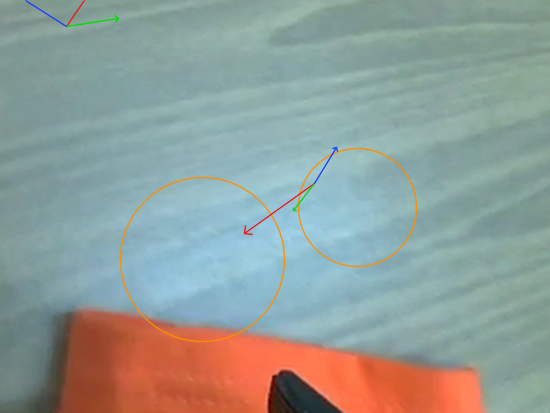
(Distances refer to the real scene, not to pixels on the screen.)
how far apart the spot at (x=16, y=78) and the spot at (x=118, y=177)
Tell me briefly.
Approximately 3.6 cm.
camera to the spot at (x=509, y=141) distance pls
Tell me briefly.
Roughly 27.5 cm from the viewpoint.
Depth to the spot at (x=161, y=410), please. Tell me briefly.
20.0 cm or so.
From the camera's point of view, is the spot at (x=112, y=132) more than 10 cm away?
yes
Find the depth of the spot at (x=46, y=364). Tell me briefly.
Close to 18.7 cm.
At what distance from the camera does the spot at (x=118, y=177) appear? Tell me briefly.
20.5 cm.
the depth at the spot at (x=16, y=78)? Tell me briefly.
19.5 cm, roughly.
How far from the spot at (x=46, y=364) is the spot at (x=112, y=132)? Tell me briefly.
About 6.4 cm apart.
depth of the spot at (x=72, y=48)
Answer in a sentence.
Its depth is about 20.4 cm.
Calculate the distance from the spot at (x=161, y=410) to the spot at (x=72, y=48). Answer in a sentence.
They're about 9.8 cm apart.
